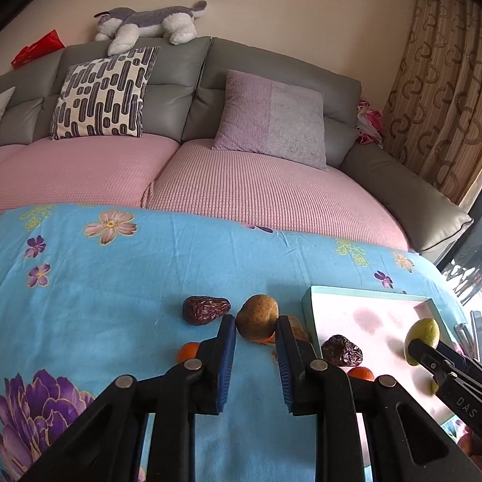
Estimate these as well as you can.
Grasp planning: width of the brown oval fruit at (x=200, y=310)?
A) 5.3 cm B) 3.0 cm
B
How far off is the brown oval fruit at (x=200, y=310) from whoever took this picture?
A) 23.0 cm B) 11.7 cm C) 45.2 cm D) 89.1 cm
A
Of the yellow fruit at (x=425, y=328) and the blue cloth at (x=97, y=317), which is a longer way from the camera?
A) the blue cloth B) the yellow fruit
A
